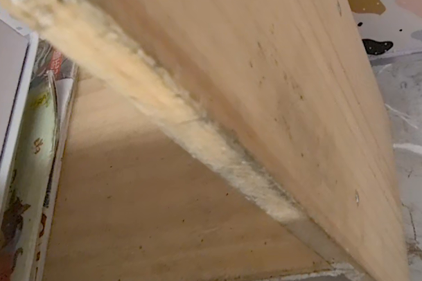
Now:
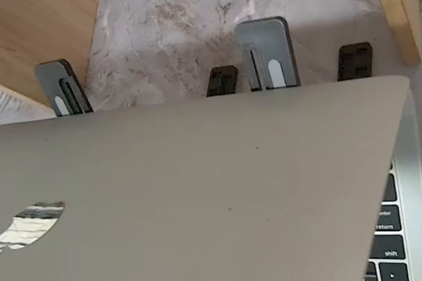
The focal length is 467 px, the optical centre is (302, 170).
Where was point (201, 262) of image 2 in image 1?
out of view
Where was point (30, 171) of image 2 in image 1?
out of view
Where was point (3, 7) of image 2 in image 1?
hidden
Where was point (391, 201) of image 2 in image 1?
out of view
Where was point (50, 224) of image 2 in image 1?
out of view
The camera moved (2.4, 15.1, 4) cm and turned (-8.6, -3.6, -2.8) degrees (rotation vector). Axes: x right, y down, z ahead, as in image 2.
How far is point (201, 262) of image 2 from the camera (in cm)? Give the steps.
Same point in image 1: out of view, so can't triangulate
Depth by eye ≈ 16.0 cm
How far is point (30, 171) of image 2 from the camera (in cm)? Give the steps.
Same point in image 1: out of view, so can't triangulate
Depth by eye ≈ 26.1 cm
